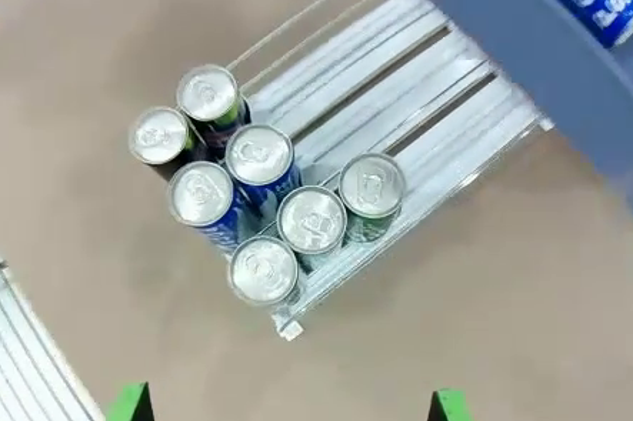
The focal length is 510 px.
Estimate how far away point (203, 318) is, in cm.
52.3
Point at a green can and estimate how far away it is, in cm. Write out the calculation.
Location: (373, 184)
Edge pixels: (342, 198), (403, 198)
Span in the image = 403 − 342 = 61 px
Actual span ≈ 4.6 cm
Distance from the camera = focal length × actual span ÷ span in the image = 510 × 4.6 ÷ 61 = 38.5 cm
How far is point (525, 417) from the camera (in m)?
0.468
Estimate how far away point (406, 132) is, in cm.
51.7
